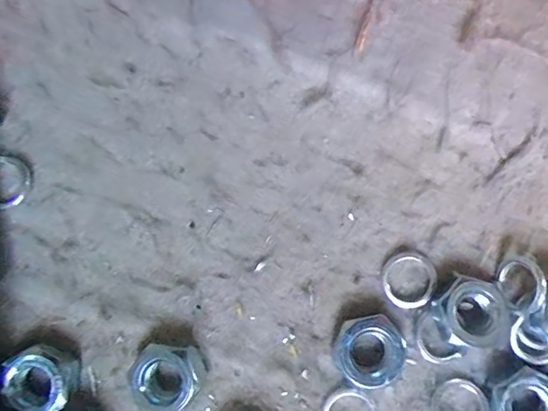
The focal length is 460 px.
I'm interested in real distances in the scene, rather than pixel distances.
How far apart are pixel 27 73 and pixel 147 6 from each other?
0.037 m

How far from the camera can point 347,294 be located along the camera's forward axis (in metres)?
0.116

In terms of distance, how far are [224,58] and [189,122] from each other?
19mm

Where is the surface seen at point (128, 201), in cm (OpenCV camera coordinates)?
(-3.8, -0.1, 12.2)

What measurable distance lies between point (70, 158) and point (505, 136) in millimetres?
112

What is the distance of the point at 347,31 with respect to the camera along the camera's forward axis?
0.117 meters

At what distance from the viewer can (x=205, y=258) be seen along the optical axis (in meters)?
0.120

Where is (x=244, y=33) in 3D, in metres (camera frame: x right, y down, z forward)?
(-0.007, -0.044, 0.119)

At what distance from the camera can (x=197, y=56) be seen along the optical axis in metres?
0.121

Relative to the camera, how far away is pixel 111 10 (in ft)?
0.398

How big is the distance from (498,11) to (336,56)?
0.044 m

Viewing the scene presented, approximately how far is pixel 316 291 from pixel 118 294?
5.0 centimetres

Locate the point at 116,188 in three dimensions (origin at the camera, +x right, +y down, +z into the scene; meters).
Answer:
(-0.041, -0.004, 0.123)

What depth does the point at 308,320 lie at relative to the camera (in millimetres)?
117

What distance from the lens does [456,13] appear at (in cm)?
11.6

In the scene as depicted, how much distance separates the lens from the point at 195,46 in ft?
0.396

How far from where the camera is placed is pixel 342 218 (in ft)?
0.390
